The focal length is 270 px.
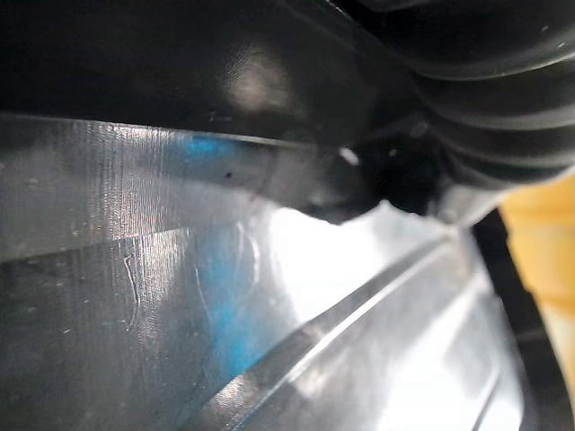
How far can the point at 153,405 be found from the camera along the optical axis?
0.227 feet

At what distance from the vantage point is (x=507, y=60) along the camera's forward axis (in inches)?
2.34

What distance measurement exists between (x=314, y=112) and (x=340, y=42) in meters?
0.040

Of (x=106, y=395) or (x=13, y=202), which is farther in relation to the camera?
(x=13, y=202)

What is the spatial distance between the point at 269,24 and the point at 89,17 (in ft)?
0.240

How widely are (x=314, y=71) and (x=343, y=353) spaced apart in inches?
4.38

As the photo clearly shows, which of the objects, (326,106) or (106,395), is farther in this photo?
(326,106)

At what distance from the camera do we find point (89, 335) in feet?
0.240

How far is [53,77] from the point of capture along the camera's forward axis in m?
0.099

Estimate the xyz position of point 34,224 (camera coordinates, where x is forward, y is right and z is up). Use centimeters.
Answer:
(10.6, -10.2, 0.1)

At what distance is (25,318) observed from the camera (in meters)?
0.061

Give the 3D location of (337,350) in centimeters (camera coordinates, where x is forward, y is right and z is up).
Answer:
(11.9, 1.8, -5.5)

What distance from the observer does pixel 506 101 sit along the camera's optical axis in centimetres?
8.0

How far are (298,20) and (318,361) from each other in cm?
10.9

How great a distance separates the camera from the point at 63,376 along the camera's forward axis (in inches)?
2.23

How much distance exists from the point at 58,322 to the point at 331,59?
0.099 metres

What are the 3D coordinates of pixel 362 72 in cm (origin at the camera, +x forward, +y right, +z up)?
(8.5, 2.1, 4.8)

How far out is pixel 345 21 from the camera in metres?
0.066

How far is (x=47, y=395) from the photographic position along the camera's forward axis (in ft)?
0.174

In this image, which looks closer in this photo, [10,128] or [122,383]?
[122,383]

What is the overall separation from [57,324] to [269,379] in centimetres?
6.1
